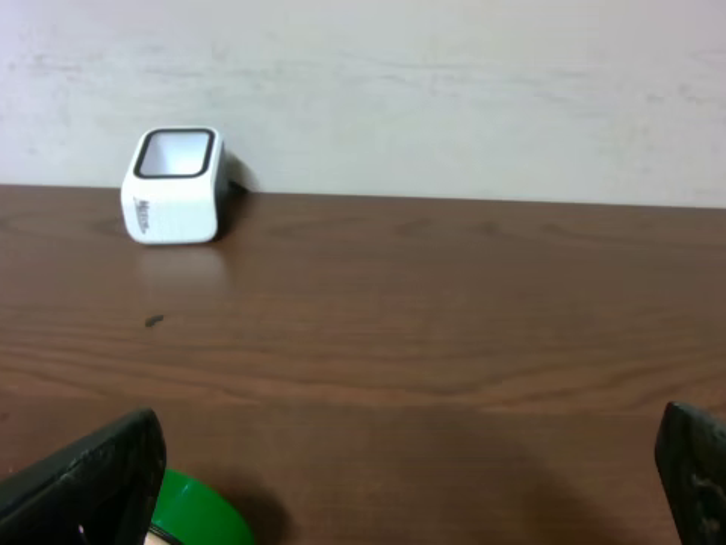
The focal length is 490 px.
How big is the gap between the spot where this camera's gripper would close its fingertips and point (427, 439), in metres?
0.216

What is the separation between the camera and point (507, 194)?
594mm

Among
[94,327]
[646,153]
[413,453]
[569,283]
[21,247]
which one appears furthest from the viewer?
[646,153]

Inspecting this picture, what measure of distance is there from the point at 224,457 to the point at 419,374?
0.447 ft

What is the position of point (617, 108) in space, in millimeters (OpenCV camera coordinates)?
(288, -185, 529)

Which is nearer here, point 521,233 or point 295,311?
point 295,311

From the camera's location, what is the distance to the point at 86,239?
1.708 ft

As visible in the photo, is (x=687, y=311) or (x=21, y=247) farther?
(x=21, y=247)

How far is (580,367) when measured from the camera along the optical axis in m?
0.347

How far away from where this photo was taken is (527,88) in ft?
1.732

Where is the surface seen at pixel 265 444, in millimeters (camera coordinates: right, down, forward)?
(-57, 102, 298)

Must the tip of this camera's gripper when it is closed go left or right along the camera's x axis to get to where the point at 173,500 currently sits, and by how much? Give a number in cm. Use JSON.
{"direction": "left", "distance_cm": 8.1}

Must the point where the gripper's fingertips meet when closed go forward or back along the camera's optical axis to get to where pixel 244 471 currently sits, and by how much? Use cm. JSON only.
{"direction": "forward", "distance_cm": 18.9}

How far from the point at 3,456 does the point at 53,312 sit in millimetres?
145

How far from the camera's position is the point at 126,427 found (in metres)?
0.089

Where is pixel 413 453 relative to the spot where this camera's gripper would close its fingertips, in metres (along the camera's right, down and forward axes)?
(0.023, 0.073, 0.194)

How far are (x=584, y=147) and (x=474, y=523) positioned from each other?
1.502 feet

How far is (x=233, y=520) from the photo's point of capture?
208mm

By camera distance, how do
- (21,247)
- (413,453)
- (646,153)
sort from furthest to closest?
1. (646,153)
2. (21,247)
3. (413,453)

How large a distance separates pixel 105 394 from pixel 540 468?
280 millimetres

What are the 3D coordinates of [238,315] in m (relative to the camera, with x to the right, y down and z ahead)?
(-0.100, 0.035, 0.408)

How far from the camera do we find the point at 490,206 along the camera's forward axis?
0.587 metres

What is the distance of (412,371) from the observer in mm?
348

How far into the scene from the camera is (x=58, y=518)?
7.2 cm

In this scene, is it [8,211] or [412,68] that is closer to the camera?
[412,68]

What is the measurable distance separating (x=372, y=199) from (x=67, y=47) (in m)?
0.371

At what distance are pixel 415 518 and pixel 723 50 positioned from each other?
56.0cm
